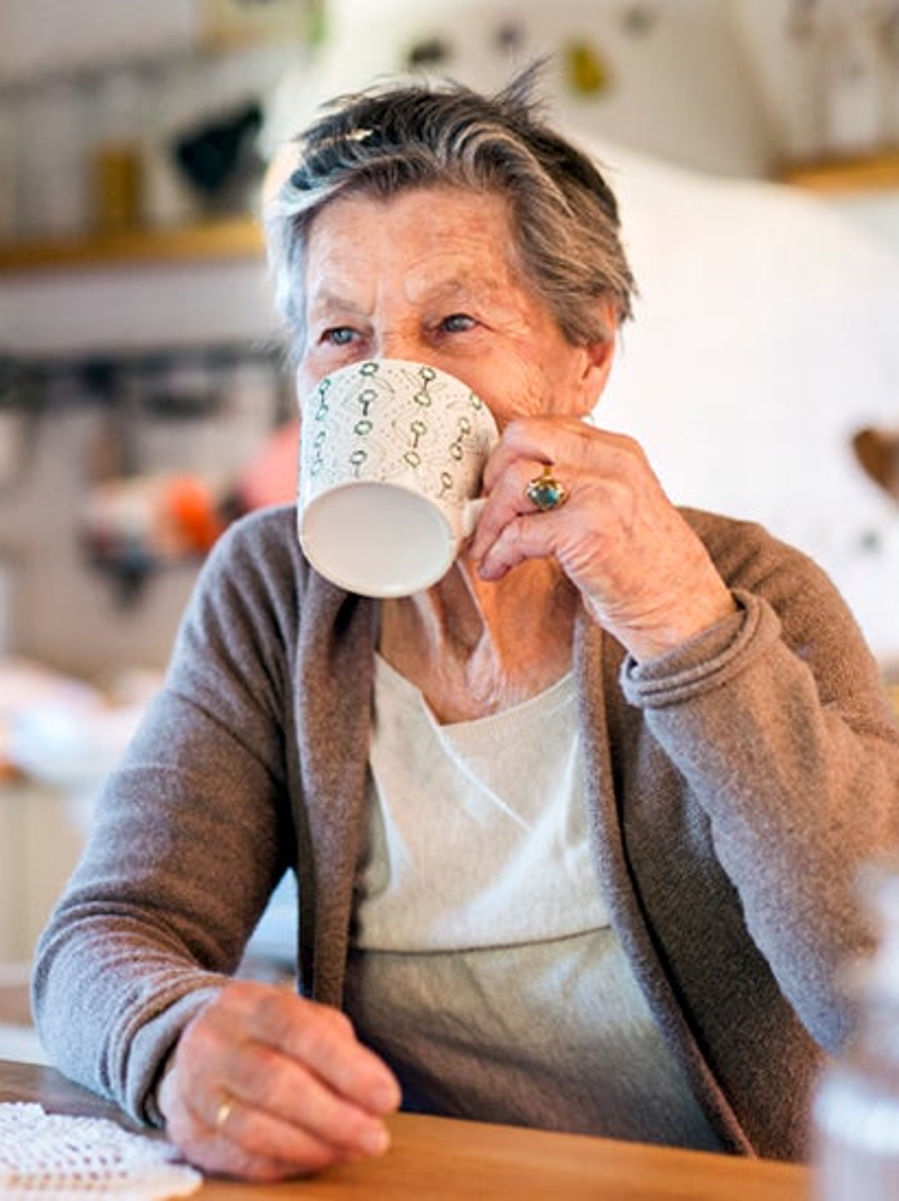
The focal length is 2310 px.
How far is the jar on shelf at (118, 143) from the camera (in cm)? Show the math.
Edges: (118, 73), (117, 234)
Real size ≈ 30.9 cm
Apparent size = √((118 − 117)² + (234 − 73)²) = 161 px
Depth = focal length × real size / apparent size = 2310 × 30.9 / 161 = 443.3 cm
